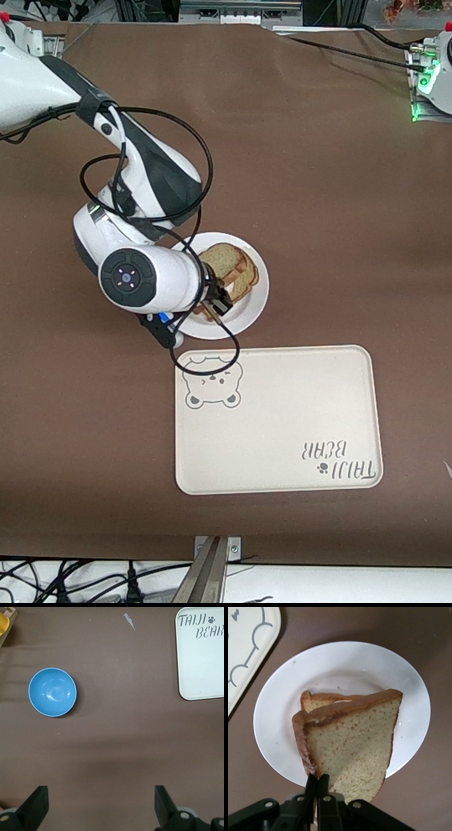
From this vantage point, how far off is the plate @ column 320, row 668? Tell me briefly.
About 19.9 cm.
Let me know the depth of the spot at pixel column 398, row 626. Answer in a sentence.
Its depth is about 20.7 cm.
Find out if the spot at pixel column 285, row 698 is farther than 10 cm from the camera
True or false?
true
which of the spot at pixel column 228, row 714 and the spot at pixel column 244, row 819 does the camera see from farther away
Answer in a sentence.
I think the spot at pixel column 228, row 714.
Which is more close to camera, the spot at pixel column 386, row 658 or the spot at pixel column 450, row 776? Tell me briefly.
The spot at pixel column 386, row 658.
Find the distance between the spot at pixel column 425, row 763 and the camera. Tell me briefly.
About 32.3 cm from the camera.
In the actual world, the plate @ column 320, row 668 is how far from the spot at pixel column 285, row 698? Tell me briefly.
Straight line: 5.7 cm.
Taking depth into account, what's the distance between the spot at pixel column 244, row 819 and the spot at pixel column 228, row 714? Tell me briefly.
Somewhere around 18.0 cm.
